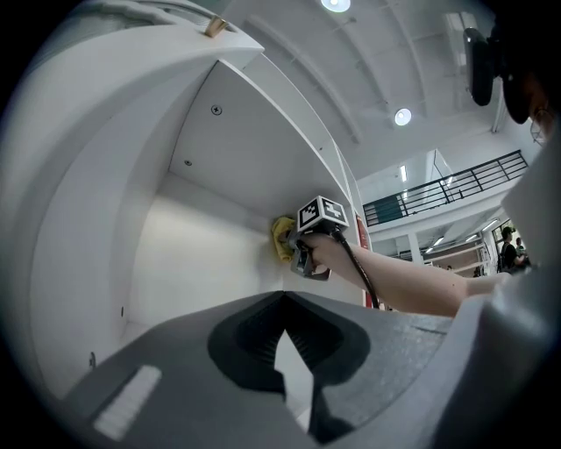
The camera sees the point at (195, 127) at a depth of 14.9 centimeters.
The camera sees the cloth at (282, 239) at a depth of 36.8 centimeters.
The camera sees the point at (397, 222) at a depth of 289.0 centimeters.
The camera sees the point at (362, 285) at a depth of 19.0 centimeters.
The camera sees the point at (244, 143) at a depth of 18.3 centimeters.
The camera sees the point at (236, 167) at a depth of 23.1 centimeters.
